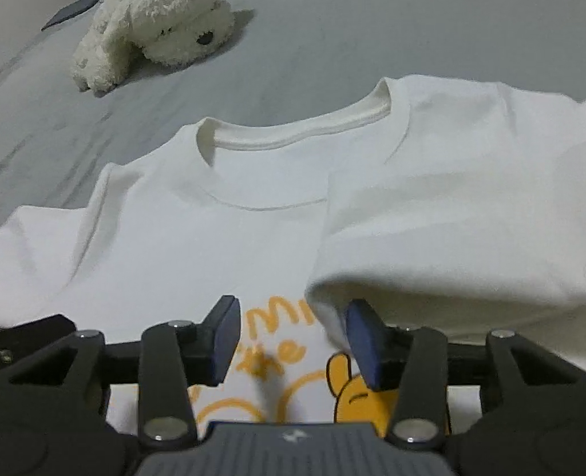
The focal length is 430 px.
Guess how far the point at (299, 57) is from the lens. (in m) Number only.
0.375
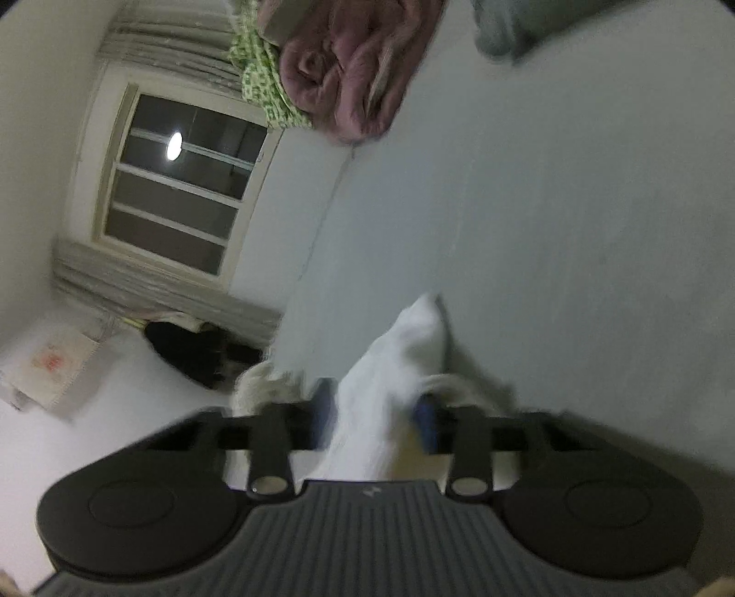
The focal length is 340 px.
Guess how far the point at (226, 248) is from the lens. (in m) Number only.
2.470
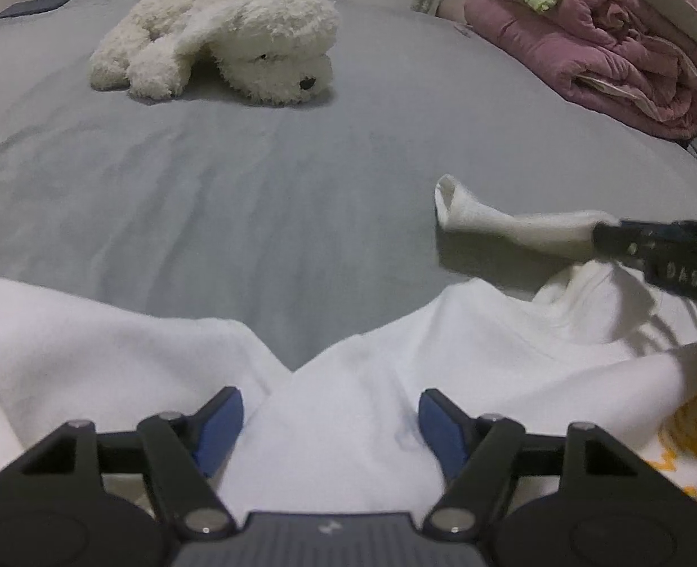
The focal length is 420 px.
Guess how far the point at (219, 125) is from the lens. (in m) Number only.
0.319
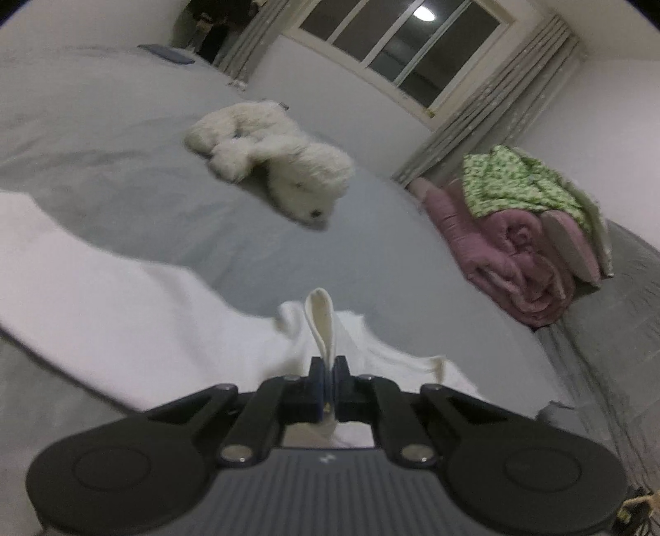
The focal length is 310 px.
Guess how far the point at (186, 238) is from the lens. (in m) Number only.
0.270
